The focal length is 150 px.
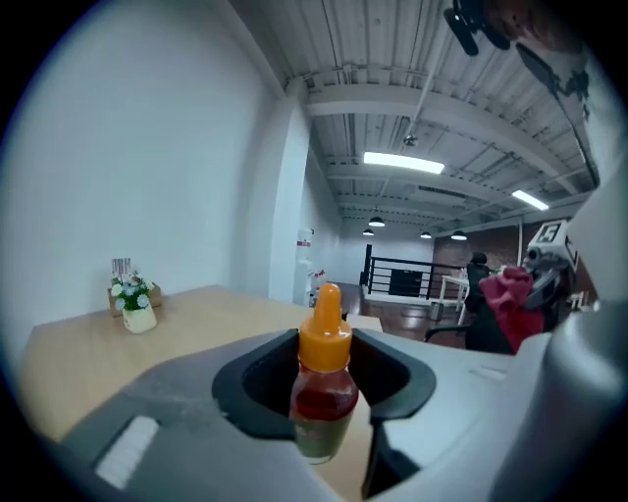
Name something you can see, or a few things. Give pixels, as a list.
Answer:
- orange-capped bottle (323, 407)

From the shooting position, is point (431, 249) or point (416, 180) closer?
point (416, 180)

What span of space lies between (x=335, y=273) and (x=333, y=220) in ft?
5.264

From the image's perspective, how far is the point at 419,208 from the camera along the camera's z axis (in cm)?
377.6

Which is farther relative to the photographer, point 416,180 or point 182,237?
point 416,180

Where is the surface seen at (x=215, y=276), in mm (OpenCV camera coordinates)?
(-665, 157, 860)

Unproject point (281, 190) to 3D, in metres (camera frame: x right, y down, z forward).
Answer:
(-0.285, -0.508, 1.128)

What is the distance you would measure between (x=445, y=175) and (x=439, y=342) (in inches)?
128.60

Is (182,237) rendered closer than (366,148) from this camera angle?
Yes

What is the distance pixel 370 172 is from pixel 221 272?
3.163m

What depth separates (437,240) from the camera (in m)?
3.927

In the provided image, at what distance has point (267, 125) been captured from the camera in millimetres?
1088

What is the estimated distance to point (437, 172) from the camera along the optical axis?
1626 millimetres

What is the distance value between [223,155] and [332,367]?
1169mm

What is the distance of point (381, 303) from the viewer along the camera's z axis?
2.969 meters

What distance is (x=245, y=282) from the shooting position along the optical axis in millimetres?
1141

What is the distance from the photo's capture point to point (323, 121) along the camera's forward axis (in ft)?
5.840

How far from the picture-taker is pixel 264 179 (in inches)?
43.25
